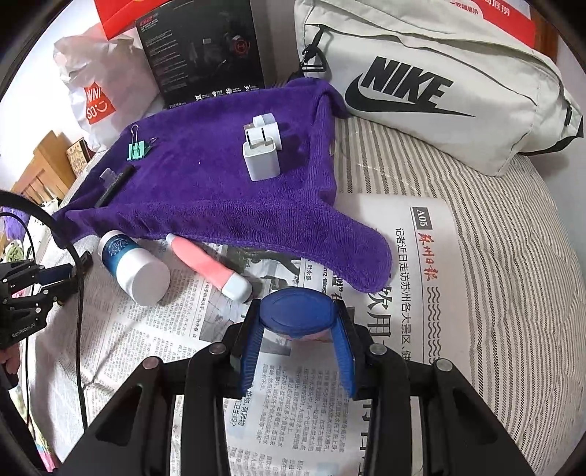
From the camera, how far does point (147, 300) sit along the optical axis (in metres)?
0.131

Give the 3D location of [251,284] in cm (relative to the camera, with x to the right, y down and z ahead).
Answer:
(-3.1, 2.4, 14.6)

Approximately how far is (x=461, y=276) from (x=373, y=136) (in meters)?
0.179

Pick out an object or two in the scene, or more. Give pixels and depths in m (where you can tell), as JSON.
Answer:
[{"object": "charger", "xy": [261, 159], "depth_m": 0.170}, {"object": "newspaper", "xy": [293, 403], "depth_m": 0.103}, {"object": "striped bedcover", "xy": [513, 238]}, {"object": "Nike bag", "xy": [440, 84], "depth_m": 0.139}, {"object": "pink tube", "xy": [209, 264], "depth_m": 0.144}, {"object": "blue-lidded jar", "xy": [297, 311], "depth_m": 0.105}]

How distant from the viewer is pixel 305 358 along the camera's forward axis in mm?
118

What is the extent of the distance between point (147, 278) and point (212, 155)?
0.155 m

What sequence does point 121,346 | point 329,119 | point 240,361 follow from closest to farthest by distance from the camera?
point 240,361 < point 121,346 < point 329,119

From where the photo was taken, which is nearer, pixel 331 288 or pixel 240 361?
pixel 240 361

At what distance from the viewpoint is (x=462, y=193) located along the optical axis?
0.562ft

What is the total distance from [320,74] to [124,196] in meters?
0.280

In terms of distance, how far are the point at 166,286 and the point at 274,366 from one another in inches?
3.84

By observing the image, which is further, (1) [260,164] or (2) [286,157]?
(2) [286,157]

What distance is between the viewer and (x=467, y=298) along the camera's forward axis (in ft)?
0.393

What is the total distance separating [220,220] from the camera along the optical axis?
14.0 cm

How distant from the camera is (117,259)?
0.125 meters

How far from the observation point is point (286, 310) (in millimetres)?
105

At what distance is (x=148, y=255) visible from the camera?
134mm

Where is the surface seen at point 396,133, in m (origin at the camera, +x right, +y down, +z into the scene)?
(0.117, -0.138, 0.224)
